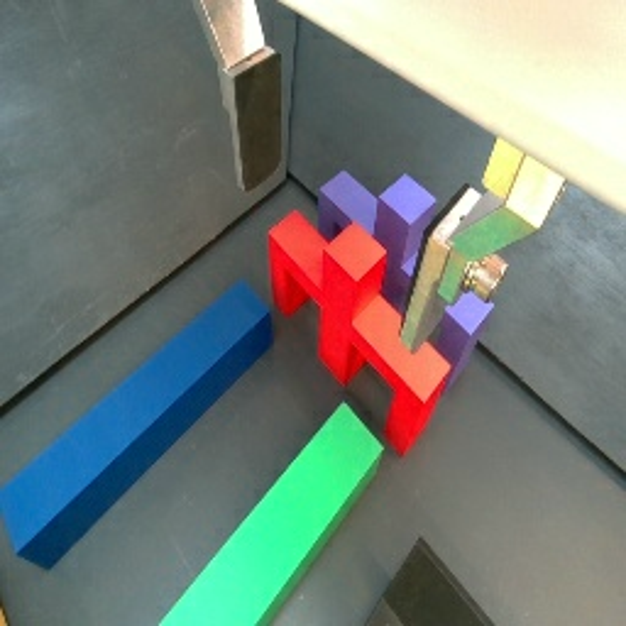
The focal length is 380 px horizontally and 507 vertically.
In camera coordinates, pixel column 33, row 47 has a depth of 29.8cm.
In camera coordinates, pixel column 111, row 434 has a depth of 25.9cm.
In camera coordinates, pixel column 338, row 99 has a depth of 37.1cm.
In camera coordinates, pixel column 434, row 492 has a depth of 27.8cm.
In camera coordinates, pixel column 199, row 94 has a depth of 37.3cm.
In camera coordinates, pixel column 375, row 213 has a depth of 31.3cm.
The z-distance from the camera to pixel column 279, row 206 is 42.1cm.
